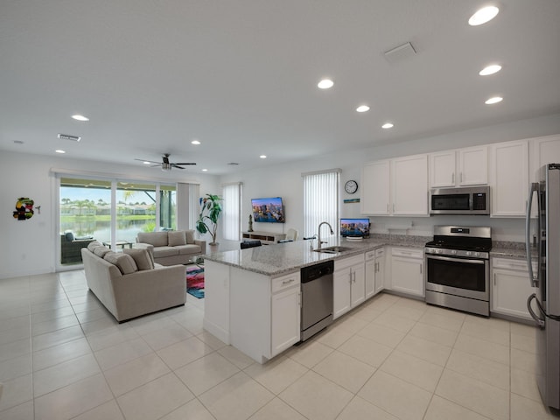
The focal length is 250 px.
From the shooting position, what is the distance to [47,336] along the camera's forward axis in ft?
9.43

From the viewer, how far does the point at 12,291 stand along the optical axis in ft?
14.4

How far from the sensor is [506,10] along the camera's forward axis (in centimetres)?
157

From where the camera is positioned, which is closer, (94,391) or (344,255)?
(94,391)

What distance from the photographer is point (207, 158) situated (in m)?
6.05

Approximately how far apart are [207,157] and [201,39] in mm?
4266

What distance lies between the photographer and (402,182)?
13.8ft

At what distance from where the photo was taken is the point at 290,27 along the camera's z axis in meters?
1.72

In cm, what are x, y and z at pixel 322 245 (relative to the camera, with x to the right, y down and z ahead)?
(67, 56, 389)

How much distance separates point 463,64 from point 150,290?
434cm

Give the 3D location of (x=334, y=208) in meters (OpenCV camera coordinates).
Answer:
(1.22, -0.03, 5.51)

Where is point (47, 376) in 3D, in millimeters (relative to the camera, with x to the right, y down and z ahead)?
(-2050, 1471, 2186)

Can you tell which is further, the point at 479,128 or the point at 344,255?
the point at 479,128

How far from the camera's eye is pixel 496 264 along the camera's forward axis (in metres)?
3.23

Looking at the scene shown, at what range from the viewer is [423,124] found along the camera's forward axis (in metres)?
3.65

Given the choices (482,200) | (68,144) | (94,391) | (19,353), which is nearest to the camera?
(94,391)

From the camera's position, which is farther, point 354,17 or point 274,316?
point 274,316

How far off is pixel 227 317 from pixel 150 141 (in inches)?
136

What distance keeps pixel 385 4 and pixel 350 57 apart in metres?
0.53

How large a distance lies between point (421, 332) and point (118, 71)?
4.23 m

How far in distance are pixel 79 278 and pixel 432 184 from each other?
23.4 ft

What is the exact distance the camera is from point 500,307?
3213 millimetres

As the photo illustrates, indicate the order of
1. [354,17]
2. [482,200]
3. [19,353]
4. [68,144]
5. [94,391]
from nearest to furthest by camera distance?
[354,17] → [94,391] → [19,353] → [482,200] → [68,144]
